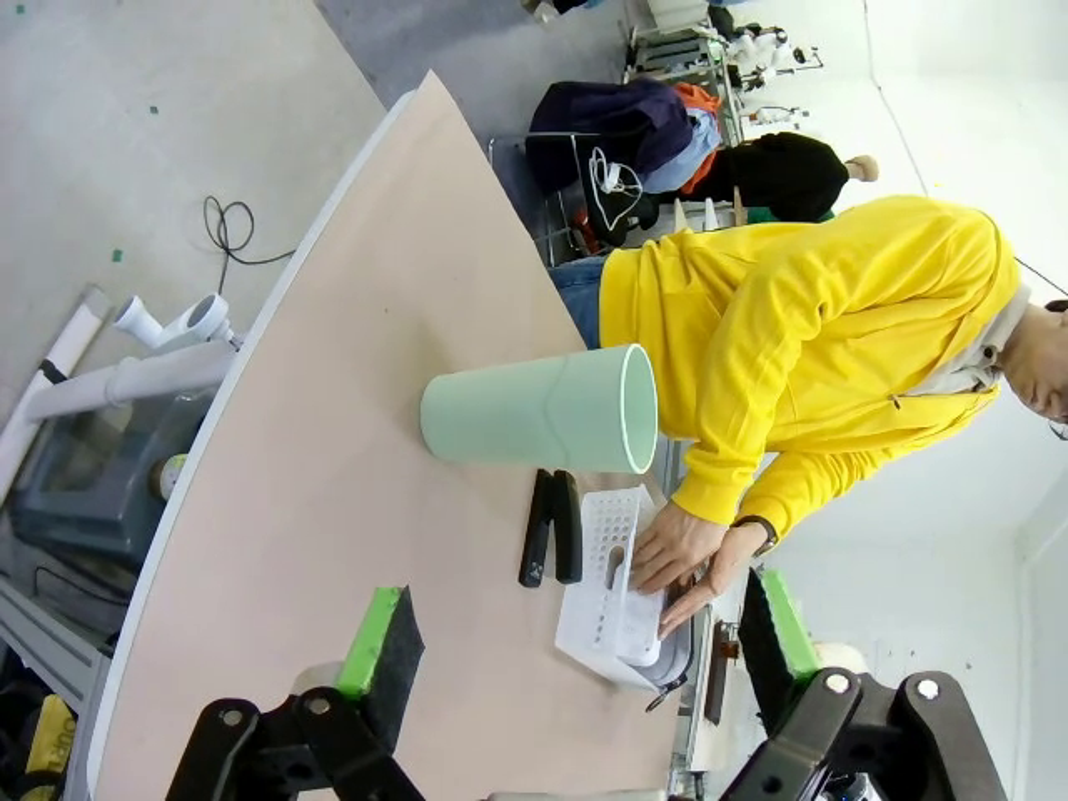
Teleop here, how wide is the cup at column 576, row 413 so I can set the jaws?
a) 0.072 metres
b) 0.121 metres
a
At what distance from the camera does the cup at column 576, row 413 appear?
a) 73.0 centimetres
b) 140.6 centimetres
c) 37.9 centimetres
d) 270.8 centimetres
c
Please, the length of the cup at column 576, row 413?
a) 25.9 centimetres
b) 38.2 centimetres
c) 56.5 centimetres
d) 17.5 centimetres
d
